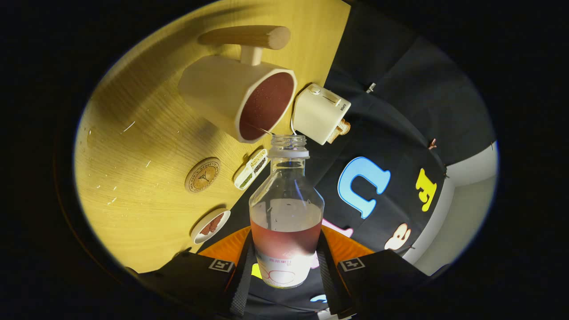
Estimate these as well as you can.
Prompt: What's the depth to the spot at (302, 121)? Use cm. Just the number.
Response: 47.0

Prompt: I want to know how far the cup at (242, 96) is from the camera. Use cm. Just the number.
Response: 6.1

Prompt: Is the camera more than 10 centimetres away from the spot at (207, 182)?
Response: yes

Prompt: Give me the range from the camera to the bottle at (285, 214). Use cm. Just the number.
Response: 9.3

Prompt: The spot at (216, 114) is how far from the camera? Use cm. Just the number.
Response: 7.5

Prompt: distance from camera to the spot at (318, 114)? Use cm. Just the number.
Response: 40.0

Prompt: Of the spot at (256, 105) and the divided tray at (251, 168), which lies nearer to the camera?
Response: spot at (256, 105)

Prompt: Measure the spot at (216, 114) to the spot at (302, 121), straight line. Use cm. Just the number.
Response: 42.8

